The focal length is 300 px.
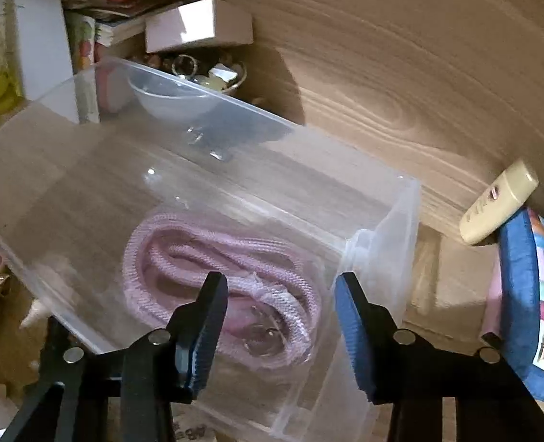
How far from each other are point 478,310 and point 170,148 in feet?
1.03

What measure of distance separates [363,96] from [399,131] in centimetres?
5.0

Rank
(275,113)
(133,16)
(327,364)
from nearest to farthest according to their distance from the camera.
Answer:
1. (327,364)
2. (133,16)
3. (275,113)

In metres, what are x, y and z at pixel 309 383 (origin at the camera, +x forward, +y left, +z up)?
(0.158, -0.022, -0.097)

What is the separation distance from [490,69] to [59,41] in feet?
1.22

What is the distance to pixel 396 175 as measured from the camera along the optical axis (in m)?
0.17

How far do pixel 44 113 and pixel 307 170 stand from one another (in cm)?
20.0

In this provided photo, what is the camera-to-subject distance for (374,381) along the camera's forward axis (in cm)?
6.6

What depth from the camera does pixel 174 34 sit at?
19.4cm

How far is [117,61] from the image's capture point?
0.19 meters

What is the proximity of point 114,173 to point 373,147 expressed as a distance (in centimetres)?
24.4

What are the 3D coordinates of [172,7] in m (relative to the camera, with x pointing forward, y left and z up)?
(0.212, 0.094, 0.196)

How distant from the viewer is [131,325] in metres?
0.16

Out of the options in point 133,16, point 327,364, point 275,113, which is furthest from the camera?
point 275,113

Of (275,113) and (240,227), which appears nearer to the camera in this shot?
(240,227)

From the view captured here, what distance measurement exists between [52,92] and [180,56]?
0.11 metres

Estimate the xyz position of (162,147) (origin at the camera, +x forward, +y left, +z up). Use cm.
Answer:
(24.2, 9.6, 6.3)

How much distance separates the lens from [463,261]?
245mm

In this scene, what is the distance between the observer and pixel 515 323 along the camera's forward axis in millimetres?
156

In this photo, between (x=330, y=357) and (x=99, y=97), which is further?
(x=99, y=97)

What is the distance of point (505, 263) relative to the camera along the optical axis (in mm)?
203

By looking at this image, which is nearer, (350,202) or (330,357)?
(330,357)

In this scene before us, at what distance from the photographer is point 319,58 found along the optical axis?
0.24 m
